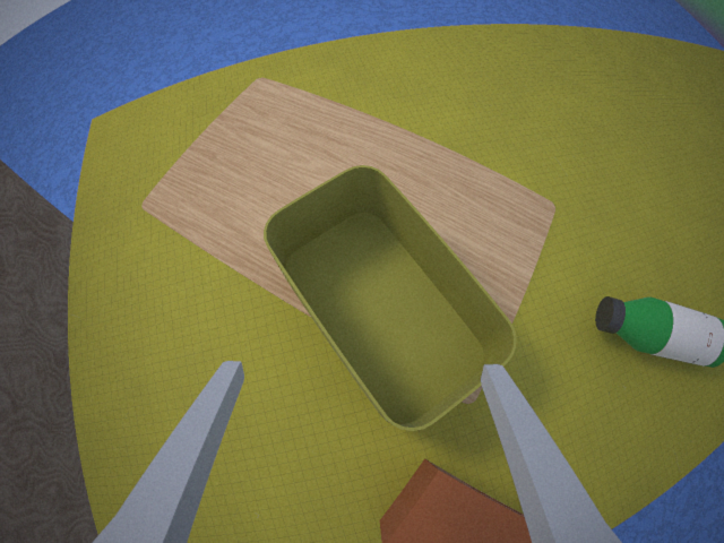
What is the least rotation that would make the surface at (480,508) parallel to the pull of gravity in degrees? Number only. 90
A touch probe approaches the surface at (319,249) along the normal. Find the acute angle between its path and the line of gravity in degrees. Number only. 0
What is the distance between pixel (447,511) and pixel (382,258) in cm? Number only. 20.3
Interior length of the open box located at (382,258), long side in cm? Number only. 17.1
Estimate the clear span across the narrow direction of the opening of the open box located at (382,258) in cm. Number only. 9.6
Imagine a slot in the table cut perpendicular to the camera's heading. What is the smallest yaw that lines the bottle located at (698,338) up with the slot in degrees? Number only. 15
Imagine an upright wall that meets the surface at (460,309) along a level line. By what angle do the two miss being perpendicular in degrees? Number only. 89
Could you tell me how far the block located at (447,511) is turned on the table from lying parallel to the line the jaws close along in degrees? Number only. 34
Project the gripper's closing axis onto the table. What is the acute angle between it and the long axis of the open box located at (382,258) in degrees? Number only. 54
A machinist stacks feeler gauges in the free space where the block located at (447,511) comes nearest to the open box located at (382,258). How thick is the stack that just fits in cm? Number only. 2.9
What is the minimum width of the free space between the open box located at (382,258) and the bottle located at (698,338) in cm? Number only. 10.2
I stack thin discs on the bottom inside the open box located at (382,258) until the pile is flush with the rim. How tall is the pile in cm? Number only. 6.7
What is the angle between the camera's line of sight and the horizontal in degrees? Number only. 69
